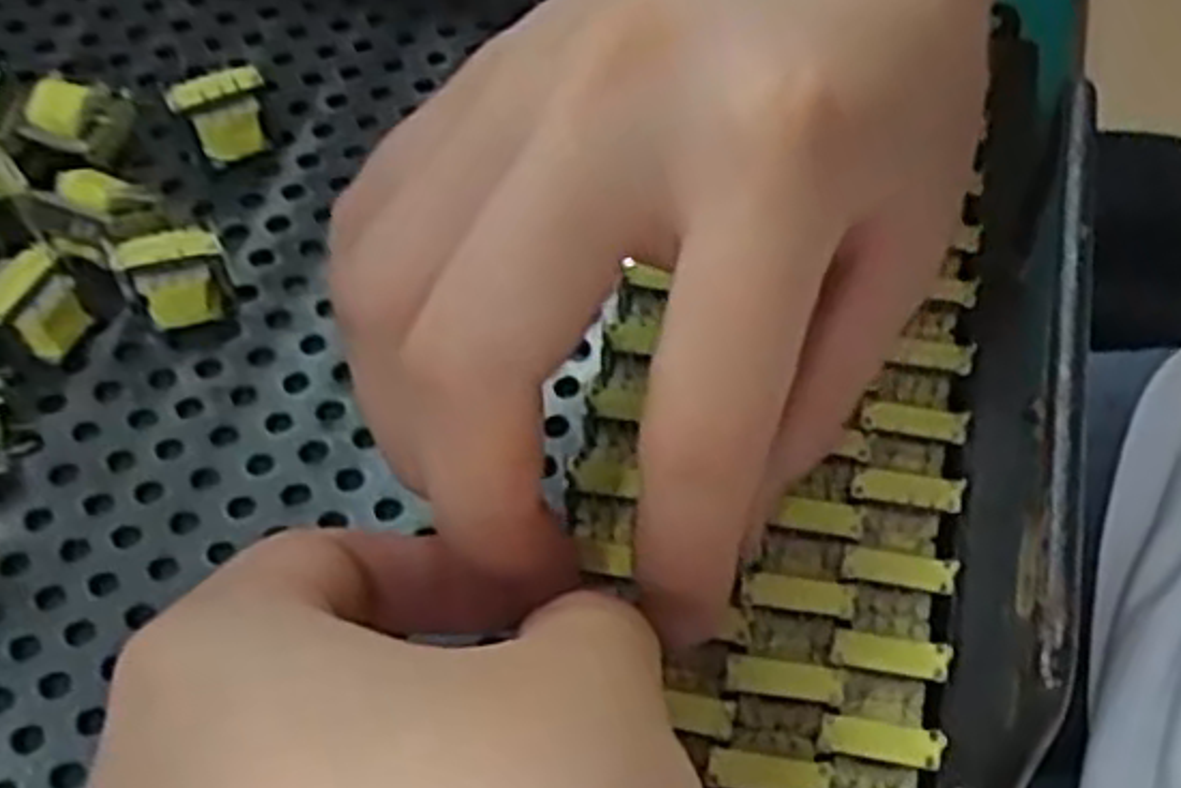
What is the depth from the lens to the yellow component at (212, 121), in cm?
27.2
